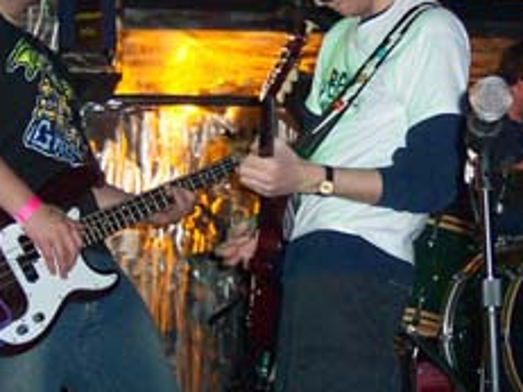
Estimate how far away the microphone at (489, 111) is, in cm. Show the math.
Edge pixels: (489, 75), (489, 139)
Physical size across the line of sight ≈ 8.1 cm
Size in the image = 139 − 75 = 64 px
Focal length ≈ 1290 px
Depth = focal length × physical size ÷ size in the image = 1290 × 8.1 ÷ 64 = 163.3 cm
